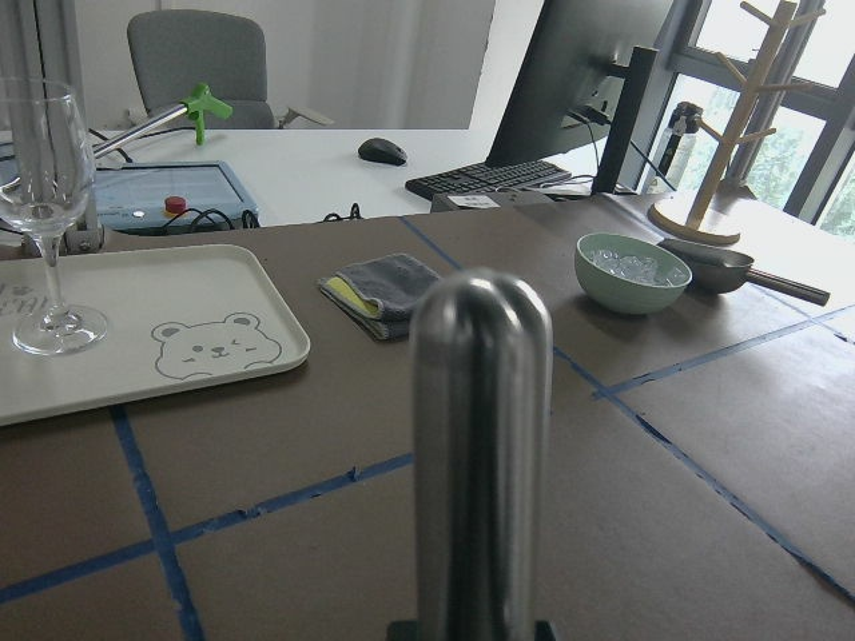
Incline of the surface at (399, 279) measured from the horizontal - 2°
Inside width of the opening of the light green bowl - 12.7cm
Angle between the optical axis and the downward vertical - 59°
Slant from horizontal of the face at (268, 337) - 1°
